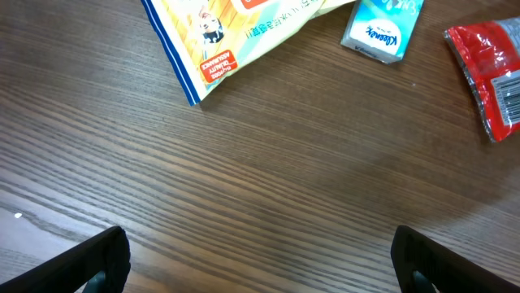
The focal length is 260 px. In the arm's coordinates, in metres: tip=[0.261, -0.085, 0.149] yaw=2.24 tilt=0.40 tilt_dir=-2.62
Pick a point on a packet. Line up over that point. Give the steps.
Packet: at (484, 43)
Spot straight below the gripper: (249, 172)
Offset right in the picture ~ 0.216 m
Offset up in the picture ~ 0.121 m
Picture right, in the arm's axes = (cos(yaw), sin(yaw)) = (cos(2.24), sin(2.24)) = (-0.620, 0.784)
Picture up, in the arm's axes = (-sin(yaw), cos(yaw)) = (-0.784, -0.620)
Move = offset right * picture right + offset up * picture up = 0.216 * (-0.620, 0.784) + 0.121 * (-0.784, -0.620) = (-0.229, 0.094) m
Target = tip + move = (0.261, -0.085) + (-0.229, 0.094) = (0.032, 0.009) m
Distance to move = sqrt((-0.229)**2 + 0.094**2) = 0.248 m
Lined up before the move (within 0.02 m)? 0.248 >= 0.02, so no
